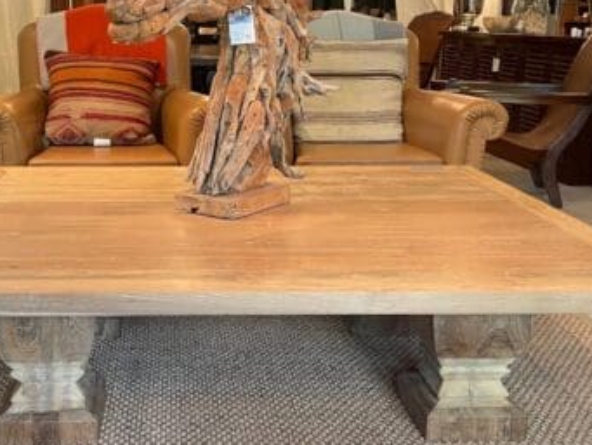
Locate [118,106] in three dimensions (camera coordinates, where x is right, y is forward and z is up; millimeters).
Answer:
(-688, 3077, 449)

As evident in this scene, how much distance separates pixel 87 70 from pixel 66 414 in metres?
1.80

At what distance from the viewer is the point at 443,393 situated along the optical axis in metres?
1.80

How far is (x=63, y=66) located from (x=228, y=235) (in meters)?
1.78

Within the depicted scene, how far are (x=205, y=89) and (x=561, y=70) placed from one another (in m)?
1.94

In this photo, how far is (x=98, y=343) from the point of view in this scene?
2.21 metres

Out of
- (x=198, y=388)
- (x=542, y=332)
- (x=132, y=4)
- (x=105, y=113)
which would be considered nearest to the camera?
(x=132, y=4)

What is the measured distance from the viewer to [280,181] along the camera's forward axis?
2079 mm

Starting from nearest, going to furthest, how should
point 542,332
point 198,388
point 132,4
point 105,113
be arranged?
point 132,4 → point 198,388 → point 542,332 → point 105,113

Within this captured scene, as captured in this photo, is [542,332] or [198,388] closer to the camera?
[198,388]

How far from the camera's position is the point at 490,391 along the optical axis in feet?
5.98

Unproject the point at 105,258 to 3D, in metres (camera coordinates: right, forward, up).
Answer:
(-0.36, 1.51, -0.07)

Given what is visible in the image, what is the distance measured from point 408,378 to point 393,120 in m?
1.62

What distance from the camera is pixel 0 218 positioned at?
1.77m

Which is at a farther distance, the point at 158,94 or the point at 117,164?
the point at 158,94

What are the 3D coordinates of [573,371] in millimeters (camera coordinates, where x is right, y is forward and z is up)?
(719, 2200, -387)

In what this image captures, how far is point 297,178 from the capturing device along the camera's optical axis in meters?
2.23

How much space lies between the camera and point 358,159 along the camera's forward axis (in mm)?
3050

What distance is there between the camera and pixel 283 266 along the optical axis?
59.0 inches

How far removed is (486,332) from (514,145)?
8.23 ft

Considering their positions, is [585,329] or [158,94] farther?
[158,94]

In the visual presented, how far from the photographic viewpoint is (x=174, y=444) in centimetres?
171

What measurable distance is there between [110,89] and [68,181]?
1000 mm
